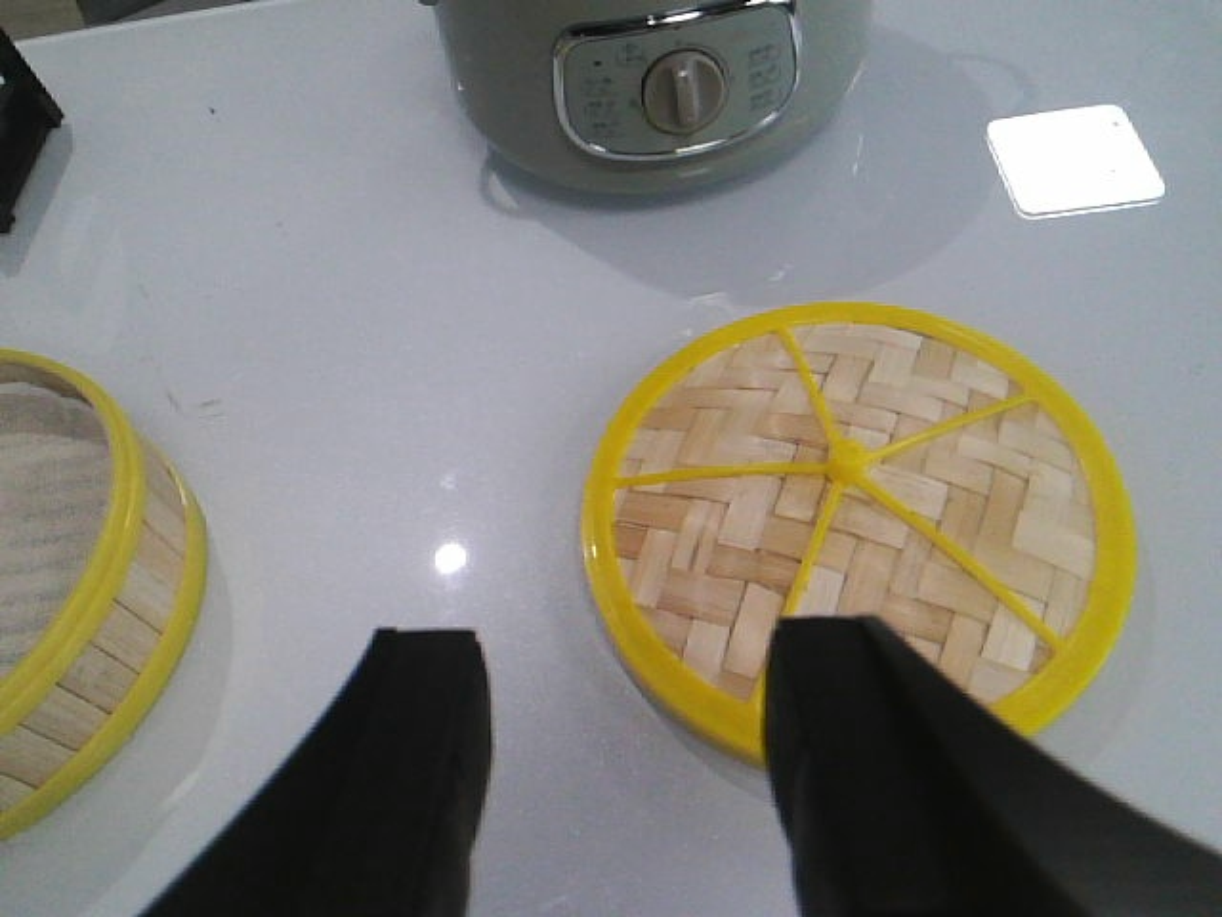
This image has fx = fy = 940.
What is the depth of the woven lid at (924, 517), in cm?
37.5
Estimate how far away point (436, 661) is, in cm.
10.0
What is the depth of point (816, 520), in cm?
36.9
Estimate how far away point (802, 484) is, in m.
0.378
